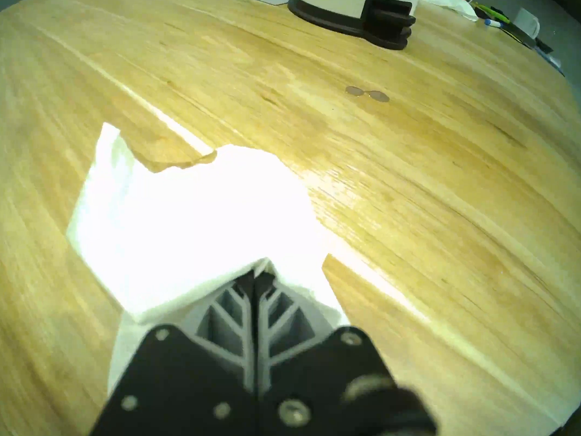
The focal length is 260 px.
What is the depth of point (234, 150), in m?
0.17
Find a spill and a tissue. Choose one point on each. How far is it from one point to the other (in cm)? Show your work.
Spill: at (377, 96), depth ~ 21.9 cm
Tissue: at (183, 216), depth ~ 12.9 cm
Difference in the image plane ~ 17.4 cm
Depth difference = 21.9 - 12.9 = 9.0 cm
Straight-line distance = sqrt(difference in the image plane**2 + depth difference**2) = sqrt(17.4**2 + 9.0**2) = 19.6 cm
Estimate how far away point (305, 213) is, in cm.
14.1
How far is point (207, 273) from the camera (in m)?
0.11
